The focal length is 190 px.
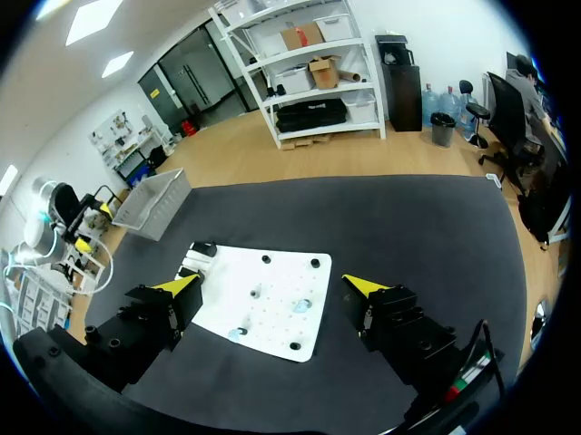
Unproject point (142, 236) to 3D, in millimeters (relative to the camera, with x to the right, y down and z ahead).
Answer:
(-441, 83, 512)

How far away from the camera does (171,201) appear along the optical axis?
51.2 centimetres

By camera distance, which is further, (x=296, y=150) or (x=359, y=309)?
(x=296, y=150)

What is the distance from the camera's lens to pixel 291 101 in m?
1.990

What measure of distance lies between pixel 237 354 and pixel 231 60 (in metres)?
3.977

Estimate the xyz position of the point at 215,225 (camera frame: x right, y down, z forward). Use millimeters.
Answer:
(-142, 31, 422)

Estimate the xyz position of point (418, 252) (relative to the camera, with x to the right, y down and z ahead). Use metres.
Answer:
(0.204, 0.059, 0.220)

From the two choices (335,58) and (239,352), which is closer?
(239,352)

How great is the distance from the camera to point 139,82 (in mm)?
3052

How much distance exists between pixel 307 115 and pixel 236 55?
0.947 meters

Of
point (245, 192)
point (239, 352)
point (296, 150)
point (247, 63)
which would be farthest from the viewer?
point (247, 63)

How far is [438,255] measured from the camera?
0.202m

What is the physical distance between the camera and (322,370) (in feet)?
0.562

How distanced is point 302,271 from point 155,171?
4049mm

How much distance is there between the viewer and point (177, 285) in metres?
0.087

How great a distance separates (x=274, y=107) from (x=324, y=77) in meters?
0.924

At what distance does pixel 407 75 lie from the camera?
3.648 feet

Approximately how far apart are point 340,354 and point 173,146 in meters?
5.074

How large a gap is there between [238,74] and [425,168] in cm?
342.6

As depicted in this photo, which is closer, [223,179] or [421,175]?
[421,175]

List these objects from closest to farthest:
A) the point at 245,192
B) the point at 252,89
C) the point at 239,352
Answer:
1. the point at 239,352
2. the point at 245,192
3. the point at 252,89

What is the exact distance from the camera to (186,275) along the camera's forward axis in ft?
1.036

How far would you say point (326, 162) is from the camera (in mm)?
1643
